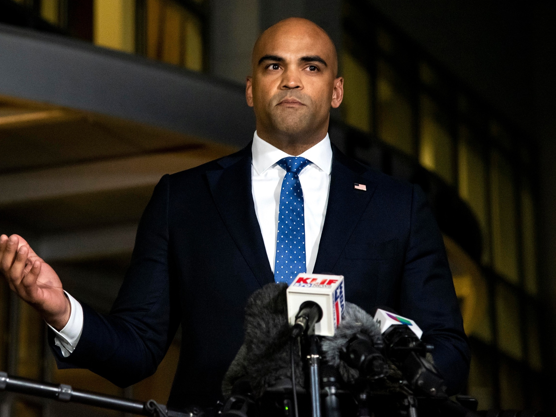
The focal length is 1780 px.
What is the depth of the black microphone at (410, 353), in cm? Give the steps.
Edge pixels: (380, 309), (441, 398)
Actual size across the line of sight ~ 22.1 cm
Size in pixels = sqrt((441 - 380)**2 + (398 - 309)**2) = 108 px
Distance = focal length * actual size / size in pixels = 1780 * 22.1 / 108 = 364.2 cm
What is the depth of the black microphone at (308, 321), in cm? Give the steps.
Edge pixels: (313, 301), (295, 337)
Actual size across the line of sight ~ 8.3 cm
Size in pixels = sqrt((313 - 295)**2 + (337 - 301)**2) = 40 px
Distance = focal length * actual size / size in pixels = 1780 * 8.3 / 40 = 369.4 cm
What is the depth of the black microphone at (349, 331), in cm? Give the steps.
Edge pixels: (369, 314), (330, 365)
Actual size across the line of sight ~ 13.4 cm
Size in pixels = sqrt((369 - 330)**2 + (365 - 314)**2) = 64 px
Distance = focal length * actual size / size in pixels = 1780 * 13.4 / 64 = 372.7 cm
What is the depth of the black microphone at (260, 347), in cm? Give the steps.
Edge pixels: (256, 290), (256, 397)
Actual size across the line of sight ~ 23.5 cm
Size in pixels = 397 - 290 = 107 px
Distance = focal length * actual size / size in pixels = 1780 * 23.5 / 107 = 390.9 cm
